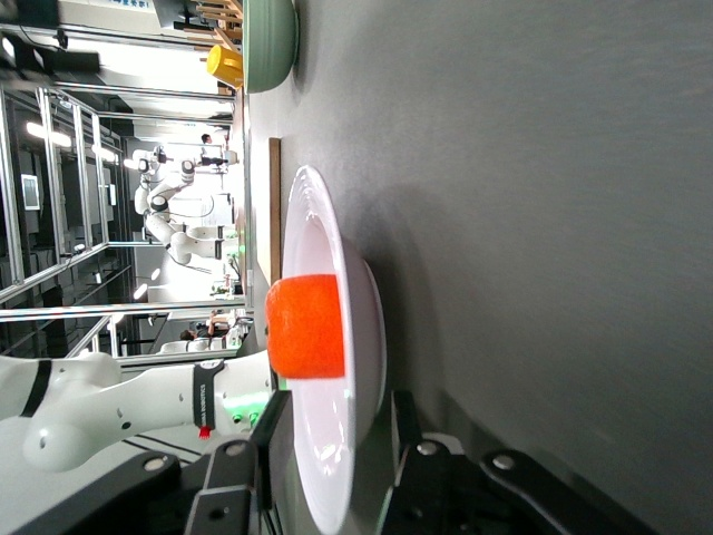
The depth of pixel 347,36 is 29 cm.
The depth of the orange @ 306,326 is 23 cm.
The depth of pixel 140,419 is 75 cm.
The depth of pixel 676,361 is 8 cm.
